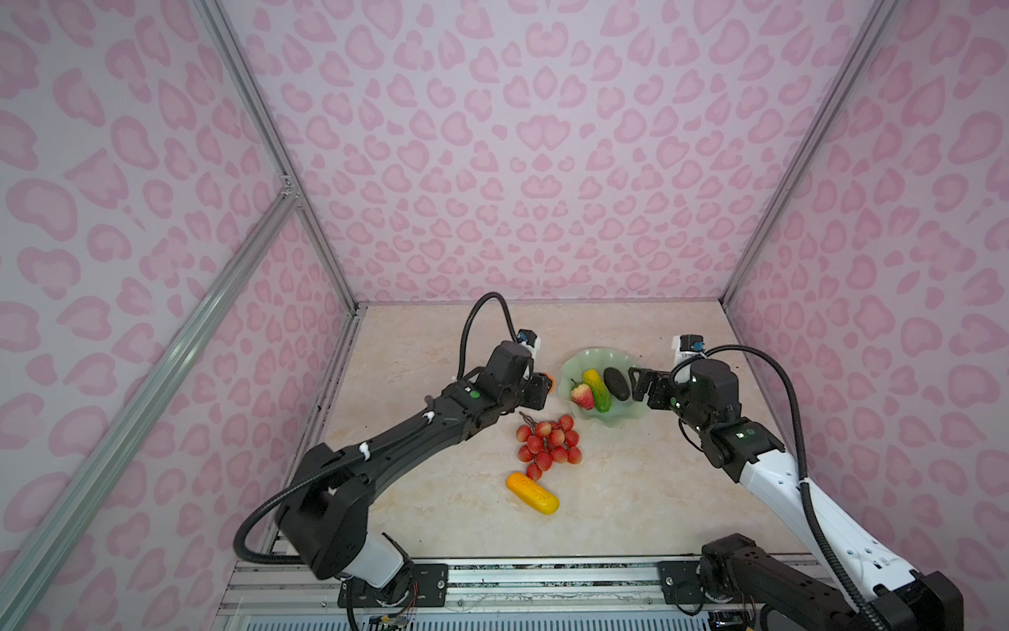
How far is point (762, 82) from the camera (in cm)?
81.2
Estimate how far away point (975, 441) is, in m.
0.61
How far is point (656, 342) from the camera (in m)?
1.14
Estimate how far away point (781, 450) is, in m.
0.54
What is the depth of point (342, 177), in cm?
95.7
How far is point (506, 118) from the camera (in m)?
0.87
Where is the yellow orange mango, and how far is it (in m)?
(532, 491), 0.829 m
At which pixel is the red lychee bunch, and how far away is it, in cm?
(544, 444), 89.6 cm
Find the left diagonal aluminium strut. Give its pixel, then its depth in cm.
(118, 431), 53.1 cm
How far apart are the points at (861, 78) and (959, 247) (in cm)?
39.4
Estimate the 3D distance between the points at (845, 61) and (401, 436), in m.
1.07
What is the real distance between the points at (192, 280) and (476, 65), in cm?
67.4
